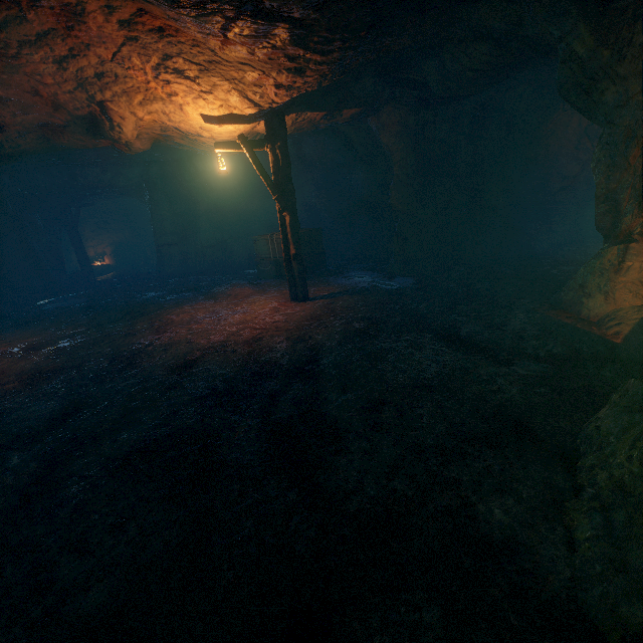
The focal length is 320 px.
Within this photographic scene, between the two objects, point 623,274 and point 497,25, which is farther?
point 497,25

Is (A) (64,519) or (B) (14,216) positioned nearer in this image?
(A) (64,519)

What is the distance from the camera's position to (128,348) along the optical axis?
7.02 meters

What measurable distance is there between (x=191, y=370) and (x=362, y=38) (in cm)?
595

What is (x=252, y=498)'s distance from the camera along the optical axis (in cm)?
299

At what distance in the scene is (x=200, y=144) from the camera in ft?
31.4

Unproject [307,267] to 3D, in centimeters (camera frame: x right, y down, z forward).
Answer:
(-52, -205, 1227)

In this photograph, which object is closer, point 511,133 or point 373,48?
point 373,48

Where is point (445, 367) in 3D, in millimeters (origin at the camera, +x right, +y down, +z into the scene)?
(1818, 670, 4711)

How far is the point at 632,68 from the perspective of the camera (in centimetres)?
437

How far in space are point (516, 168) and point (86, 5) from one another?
38.3ft

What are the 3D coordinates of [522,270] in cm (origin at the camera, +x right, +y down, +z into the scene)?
(600, -151, 958)

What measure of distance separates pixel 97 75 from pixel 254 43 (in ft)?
11.9

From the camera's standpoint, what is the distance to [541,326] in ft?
18.4

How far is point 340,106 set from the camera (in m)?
8.17

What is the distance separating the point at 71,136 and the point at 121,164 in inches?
243

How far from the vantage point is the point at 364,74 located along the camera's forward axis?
7.09 m

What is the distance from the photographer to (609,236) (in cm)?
548

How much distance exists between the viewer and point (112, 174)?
546 inches

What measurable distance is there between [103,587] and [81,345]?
6.59 meters

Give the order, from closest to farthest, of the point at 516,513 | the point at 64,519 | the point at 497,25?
1. the point at 516,513
2. the point at 64,519
3. the point at 497,25

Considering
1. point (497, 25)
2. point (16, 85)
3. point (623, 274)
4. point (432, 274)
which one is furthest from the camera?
point (432, 274)

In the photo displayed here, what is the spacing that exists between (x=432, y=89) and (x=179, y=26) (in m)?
5.80
